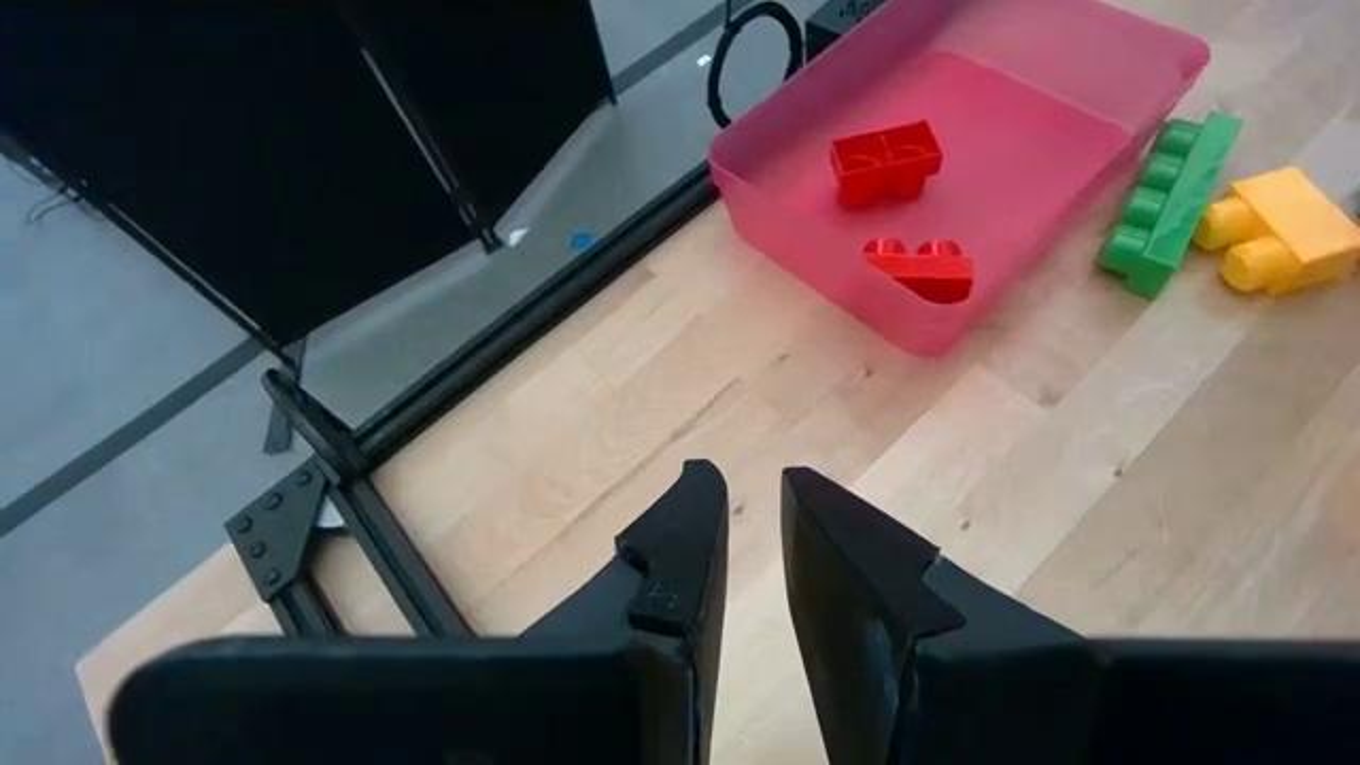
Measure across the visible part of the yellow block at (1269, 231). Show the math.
Real size ≈ 6.6 cm
Edge pixels: (1230, 192), (1319, 281)
Apparent size = √((1319 − 1230)² + (281 − 192)²) = 126 px
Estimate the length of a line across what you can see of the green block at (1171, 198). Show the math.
Real size ≈ 4.2 cm
Edge pixels: (1137, 181), (1202, 213)
Apparent size = √((1202 − 1137)² + (213 − 181)²) = 72 px
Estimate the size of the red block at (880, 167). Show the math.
Real size ≈ 6.7 cm
Edge pixels: (835, 177), (942, 155)
Apparent size = √((942 − 835)² + (177 − 155)²) = 109 px
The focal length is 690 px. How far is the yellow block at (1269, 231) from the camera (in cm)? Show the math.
Distance = focal length × real size ÷ apparent size = 690 × 6.6 ÷ 126 = 36.1 cm
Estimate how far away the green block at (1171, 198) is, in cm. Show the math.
Distance = focal length × real size ÷ apparent size = 690 × 4.2 ÷ 72 = 40.2 cm
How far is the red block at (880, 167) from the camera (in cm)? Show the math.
Distance = focal length × real size ÷ apparent size = 690 × 6.7 ÷ 109 = 42.4 cm
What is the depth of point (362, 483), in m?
0.41
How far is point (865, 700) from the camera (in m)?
0.07
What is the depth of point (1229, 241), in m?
0.39
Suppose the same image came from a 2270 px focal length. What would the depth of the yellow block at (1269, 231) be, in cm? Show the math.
Distance = focal length × real size ÷ apparent size = 2270 × 6.6 ÷ 126 = 118.9 cm
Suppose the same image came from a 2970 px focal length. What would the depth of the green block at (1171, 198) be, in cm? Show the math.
Distance = focal length × real size ÷ apparent size = 2970 × 4.2 ÷ 72 = 173.2 cm
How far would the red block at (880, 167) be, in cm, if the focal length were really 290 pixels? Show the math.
Distance = focal length × real size ÷ apparent size = 290 × 6.7 ÷ 109 = 17.8 cm
